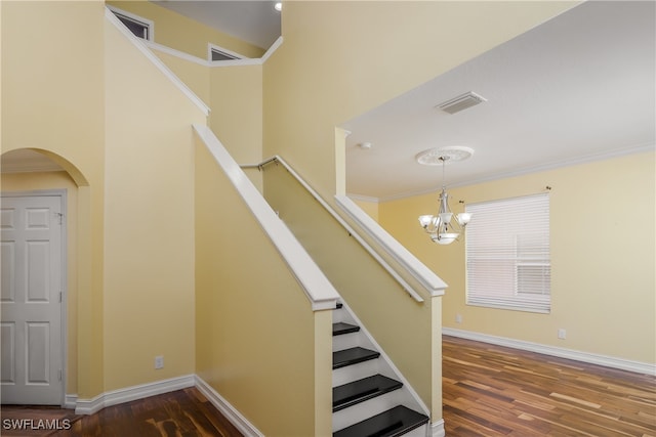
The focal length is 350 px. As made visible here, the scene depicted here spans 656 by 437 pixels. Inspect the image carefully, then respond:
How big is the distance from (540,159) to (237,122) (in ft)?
12.9

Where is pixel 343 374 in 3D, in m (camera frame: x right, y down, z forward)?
(0.12, 1.18, 2.62)

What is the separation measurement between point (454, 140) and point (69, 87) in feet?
11.4

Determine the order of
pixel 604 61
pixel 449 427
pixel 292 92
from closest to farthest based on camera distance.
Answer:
pixel 604 61 → pixel 449 427 → pixel 292 92

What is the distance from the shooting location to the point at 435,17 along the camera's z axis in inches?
94.0

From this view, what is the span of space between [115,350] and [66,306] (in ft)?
1.85

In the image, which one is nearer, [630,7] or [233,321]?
[630,7]

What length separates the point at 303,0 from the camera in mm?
3762

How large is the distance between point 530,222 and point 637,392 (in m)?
2.23

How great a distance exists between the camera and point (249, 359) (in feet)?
8.07

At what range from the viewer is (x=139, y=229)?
321cm

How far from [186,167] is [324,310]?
7.91 ft

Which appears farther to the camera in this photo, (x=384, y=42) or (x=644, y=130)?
(x=644, y=130)

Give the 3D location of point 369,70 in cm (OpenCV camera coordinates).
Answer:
(35, -126, 293)

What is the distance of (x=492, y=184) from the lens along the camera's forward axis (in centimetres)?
525

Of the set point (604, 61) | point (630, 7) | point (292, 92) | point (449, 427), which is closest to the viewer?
point (630, 7)

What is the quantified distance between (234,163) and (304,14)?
1930mm

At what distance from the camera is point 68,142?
2.74 meters

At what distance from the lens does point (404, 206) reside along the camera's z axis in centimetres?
664

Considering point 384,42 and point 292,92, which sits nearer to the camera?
point 384,42

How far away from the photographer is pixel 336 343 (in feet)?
9.61

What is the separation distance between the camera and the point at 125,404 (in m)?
2.99

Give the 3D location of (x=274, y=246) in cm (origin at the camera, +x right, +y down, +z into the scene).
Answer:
(-34, 17, 216)
